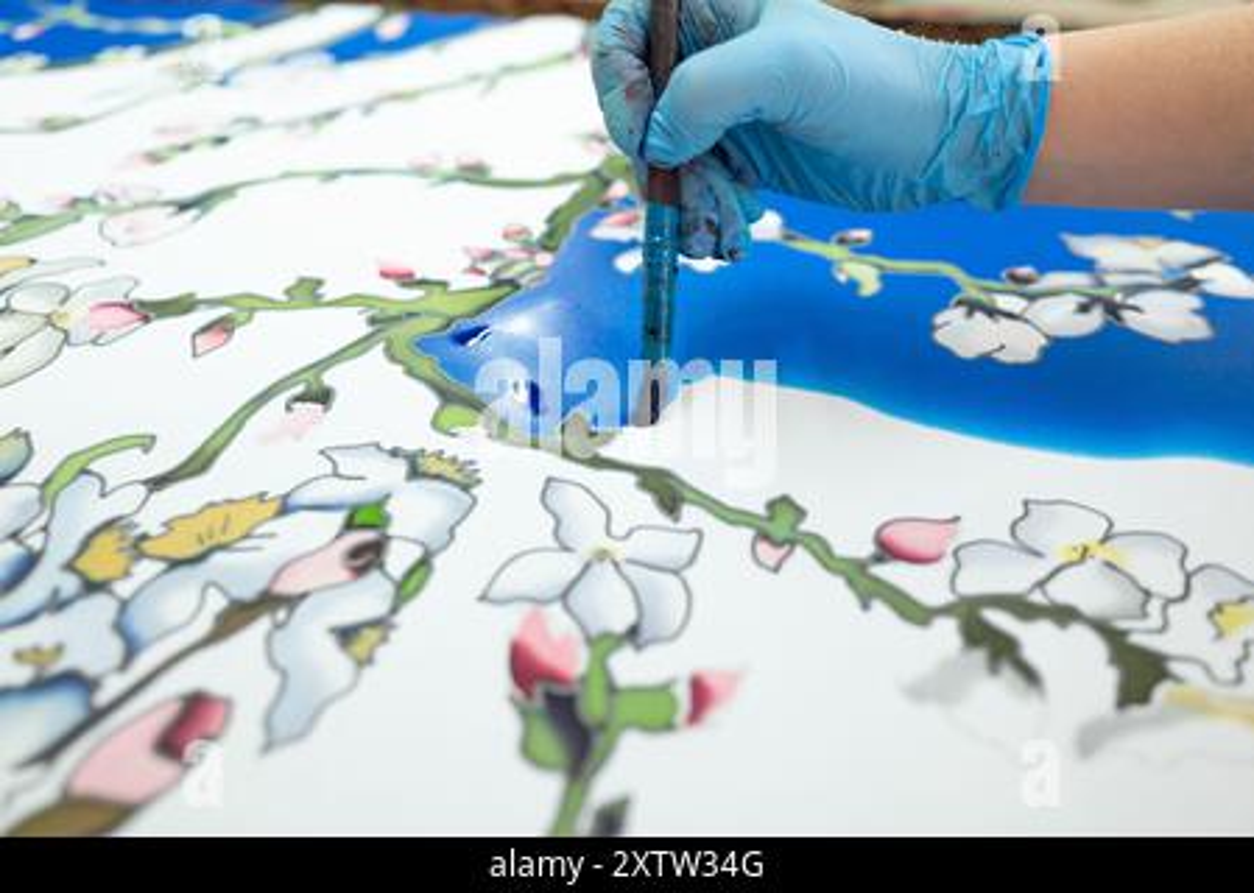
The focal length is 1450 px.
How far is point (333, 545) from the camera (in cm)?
50.0
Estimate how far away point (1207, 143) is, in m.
0.588
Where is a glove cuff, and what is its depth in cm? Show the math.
Position in the image: (998, 121)
Edges: (976, 205), (1020, 34)
Span in pixels = √((1020 - 976)² + (205 - 34)²) = 177 px
Real span ≈ 7.2 cm
Distance from the camera = focal length × real span / span in pixels = 1450 × 7.2 / 177 = 59.0 cm
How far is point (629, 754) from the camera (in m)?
0.438
